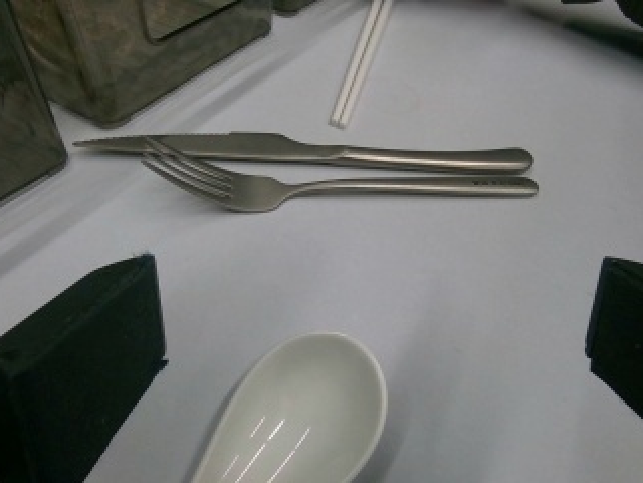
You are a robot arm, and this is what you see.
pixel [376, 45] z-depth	31.8 cm
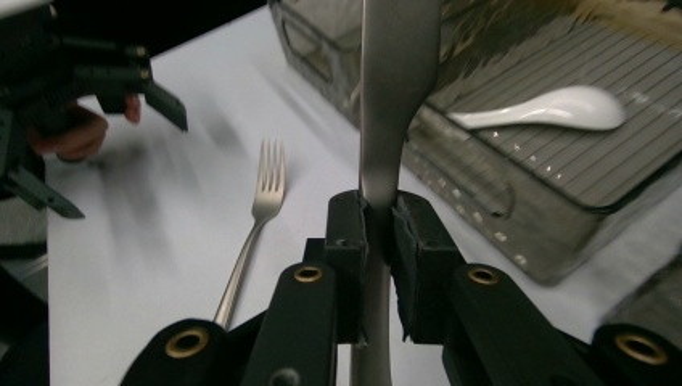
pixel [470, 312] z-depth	5.9 cm
